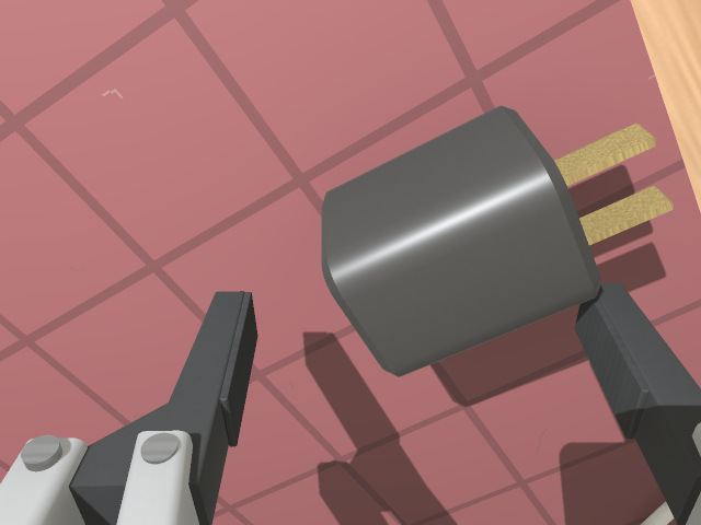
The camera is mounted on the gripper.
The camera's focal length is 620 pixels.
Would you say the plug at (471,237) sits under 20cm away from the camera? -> yes
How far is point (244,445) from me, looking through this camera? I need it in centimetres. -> 16.5cm
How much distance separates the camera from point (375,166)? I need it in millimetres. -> 122mm
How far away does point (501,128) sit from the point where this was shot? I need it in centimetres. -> 10.4cm
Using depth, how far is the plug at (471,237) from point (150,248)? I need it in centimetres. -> 7.1cm
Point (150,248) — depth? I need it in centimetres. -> 13.0cm
